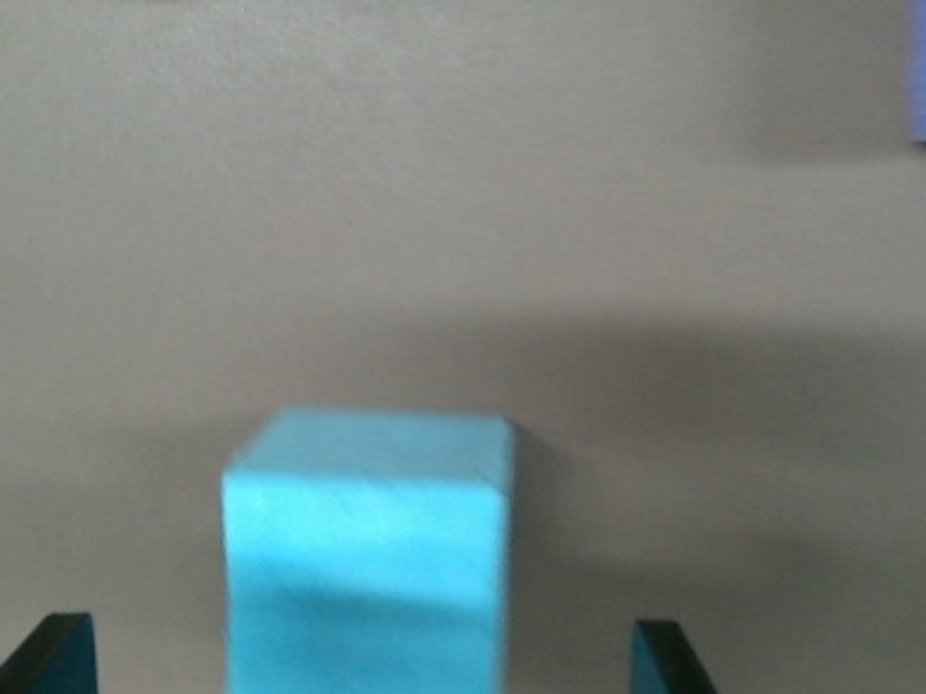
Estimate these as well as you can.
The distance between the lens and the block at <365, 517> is 19.4 centimetres.
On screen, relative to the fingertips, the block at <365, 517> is higher.
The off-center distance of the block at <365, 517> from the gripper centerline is 0.3 centimetres left.
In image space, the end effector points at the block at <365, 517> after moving up.
